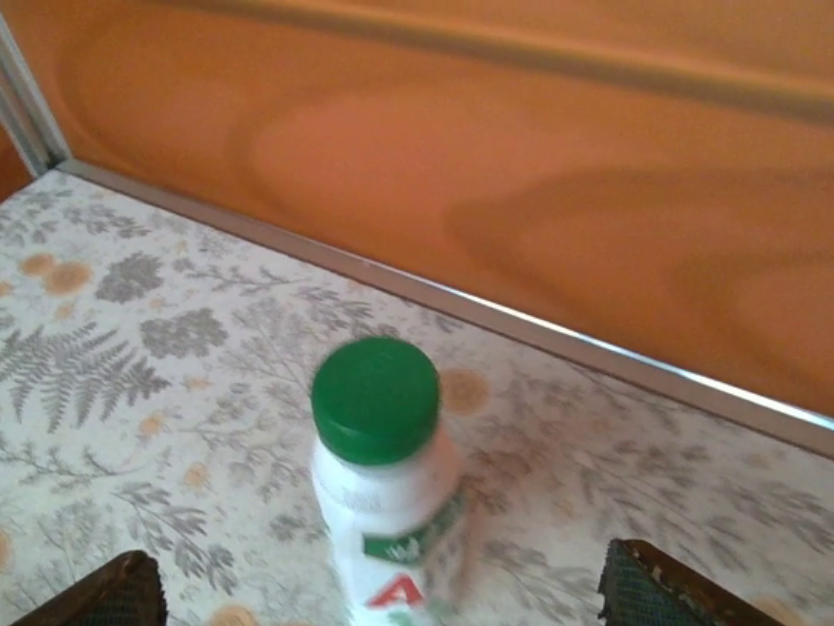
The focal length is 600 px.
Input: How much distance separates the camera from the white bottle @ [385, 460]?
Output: ~0.179m.
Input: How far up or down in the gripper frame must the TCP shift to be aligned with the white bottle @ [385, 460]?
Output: Down: 0.032m.
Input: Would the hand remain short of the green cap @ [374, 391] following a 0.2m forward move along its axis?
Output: No.
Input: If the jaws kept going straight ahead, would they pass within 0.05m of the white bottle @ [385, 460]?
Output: Yes.
